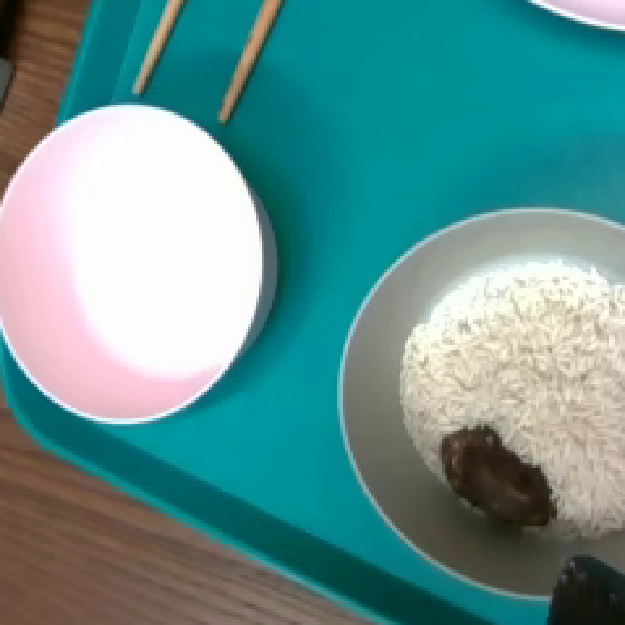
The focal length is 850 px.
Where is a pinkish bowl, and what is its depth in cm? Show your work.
Position in the image: (132, 244)
Endpoints: (26, 163), (227, 364)
Span in the image = √((227 - 26)² + (364 - 163)²) = 284 px
Actual span ≈ 11.3 cm
Depth = focal length × actual span / span in the image = 850 × 11.3 / 284 = 33.8 cm
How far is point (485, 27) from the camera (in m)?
0.31
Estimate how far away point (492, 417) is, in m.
0.29
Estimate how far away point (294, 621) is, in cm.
34.0
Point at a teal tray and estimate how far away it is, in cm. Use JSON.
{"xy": [440, 108], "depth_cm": 31.5}
